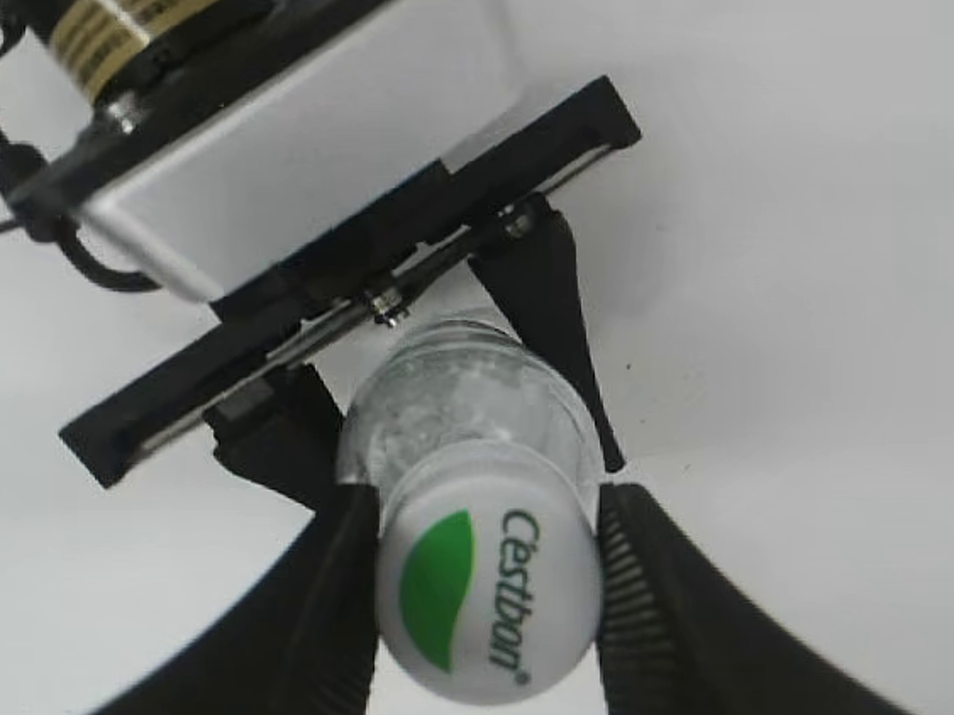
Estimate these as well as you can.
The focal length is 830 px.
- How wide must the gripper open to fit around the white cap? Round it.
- 3cm
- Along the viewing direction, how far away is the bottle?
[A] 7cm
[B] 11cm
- [B]
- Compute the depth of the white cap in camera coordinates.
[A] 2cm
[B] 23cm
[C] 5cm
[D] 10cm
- [D]
